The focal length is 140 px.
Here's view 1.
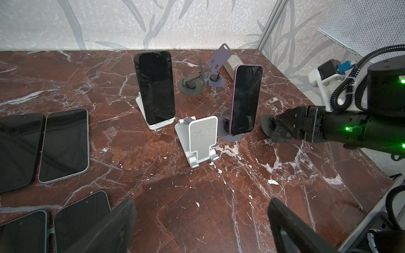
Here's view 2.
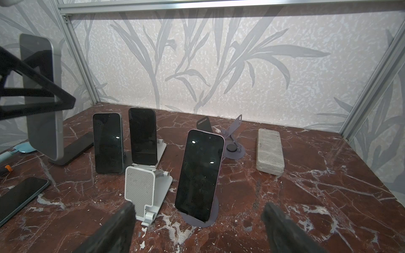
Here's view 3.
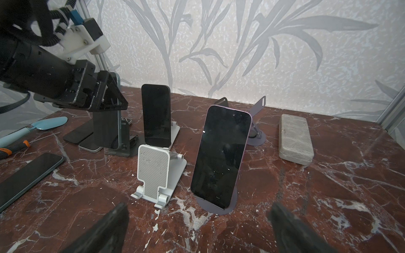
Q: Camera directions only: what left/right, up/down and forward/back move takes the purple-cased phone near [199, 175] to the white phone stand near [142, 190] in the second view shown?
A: Left: 111 mm, down: 35 mm, forward: 22 mm.
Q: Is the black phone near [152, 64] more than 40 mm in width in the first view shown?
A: Yes.
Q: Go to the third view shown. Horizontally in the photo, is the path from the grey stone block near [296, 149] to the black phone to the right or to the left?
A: Left.
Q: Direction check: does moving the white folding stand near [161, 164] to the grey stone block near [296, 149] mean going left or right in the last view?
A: Right.
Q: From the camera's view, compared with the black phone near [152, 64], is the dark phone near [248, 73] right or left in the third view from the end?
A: Right.
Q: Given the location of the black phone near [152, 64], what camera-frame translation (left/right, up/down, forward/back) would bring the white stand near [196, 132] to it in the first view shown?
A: Left: 82 mm, up: 122 mm, back: 9 mm.
